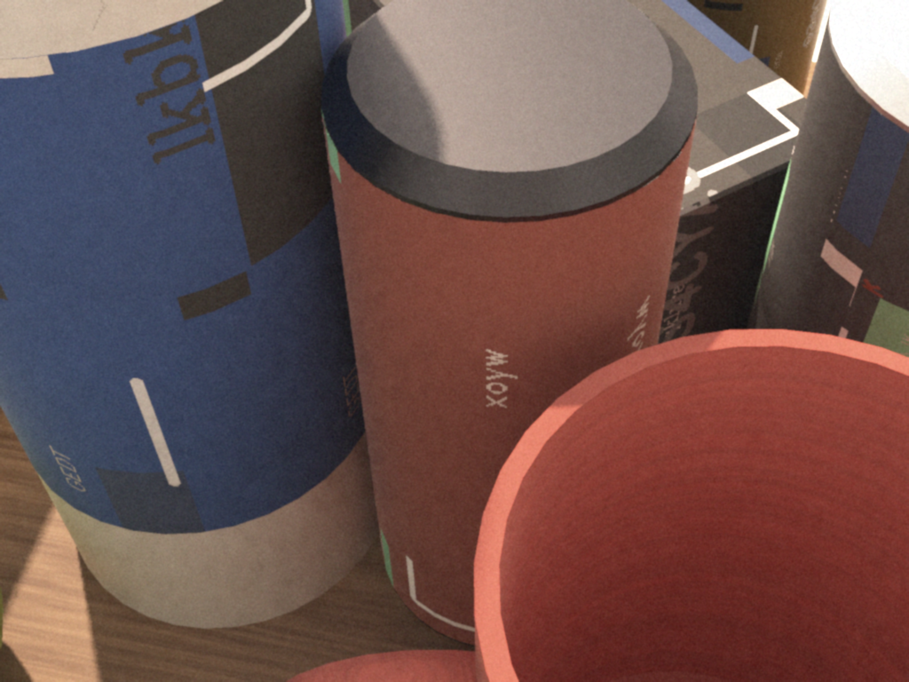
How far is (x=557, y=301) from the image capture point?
0.534 feet

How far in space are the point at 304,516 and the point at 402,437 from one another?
0.151ft

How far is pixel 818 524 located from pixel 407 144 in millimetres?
93

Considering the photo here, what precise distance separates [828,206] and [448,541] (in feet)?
0.294

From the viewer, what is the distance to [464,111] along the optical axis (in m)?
0.157

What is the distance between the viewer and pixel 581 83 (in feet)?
0.525

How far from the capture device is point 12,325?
0.594ft

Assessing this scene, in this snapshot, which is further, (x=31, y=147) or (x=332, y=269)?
(x=332, y=269)

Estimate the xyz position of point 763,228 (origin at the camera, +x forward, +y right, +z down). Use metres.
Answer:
(0.254, 0.067, -0.024)

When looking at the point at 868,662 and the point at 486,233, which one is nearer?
the point at 486,233

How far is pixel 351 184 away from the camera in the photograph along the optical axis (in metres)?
0.161

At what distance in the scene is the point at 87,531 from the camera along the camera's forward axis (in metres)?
0.235

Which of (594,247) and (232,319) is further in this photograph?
(232,319)

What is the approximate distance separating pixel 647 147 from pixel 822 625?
0.102 metres

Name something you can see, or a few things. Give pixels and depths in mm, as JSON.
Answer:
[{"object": "can", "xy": [494, 242], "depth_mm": 153}]

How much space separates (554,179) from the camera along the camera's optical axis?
0.490 ft

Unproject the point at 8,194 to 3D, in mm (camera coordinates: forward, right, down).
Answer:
(157, -59, -20)

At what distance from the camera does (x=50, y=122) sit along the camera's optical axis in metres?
0.148
